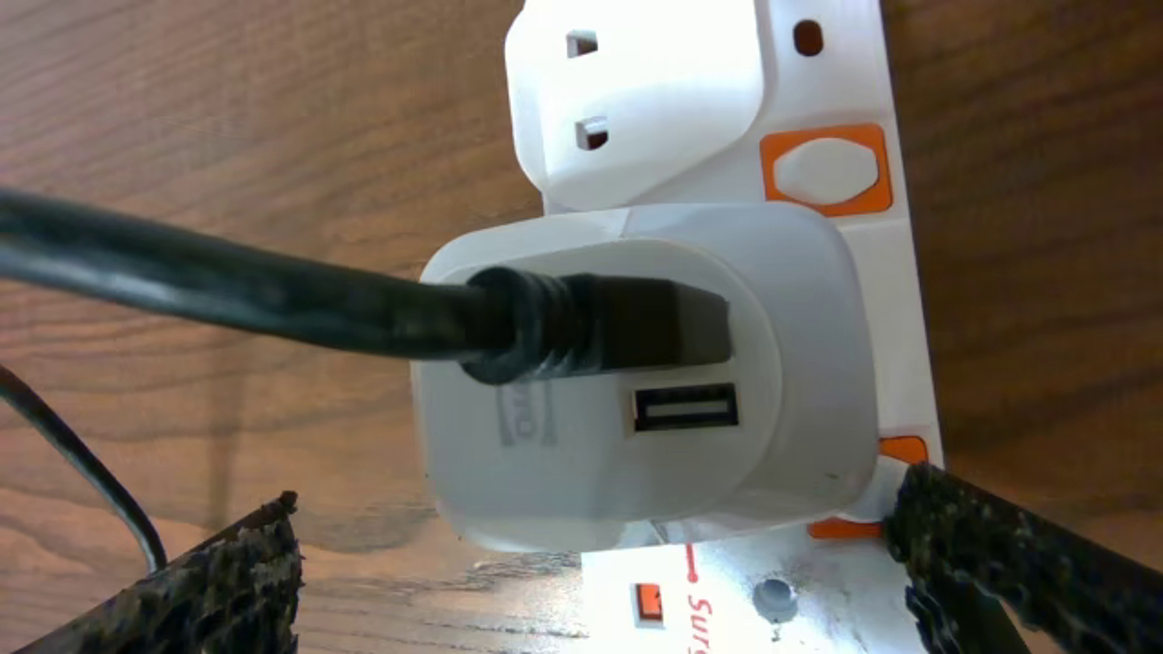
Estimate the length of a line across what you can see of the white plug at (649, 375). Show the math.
True span ≈ 6.4 cm
Edge pixels: (415, 397), (871, 355)
Span in pixels = sqrt((871 - 415)^2 + (397 - 355)^2) = 458 px
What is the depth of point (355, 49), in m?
0.168
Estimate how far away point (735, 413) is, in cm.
7.2
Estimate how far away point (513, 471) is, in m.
0.084
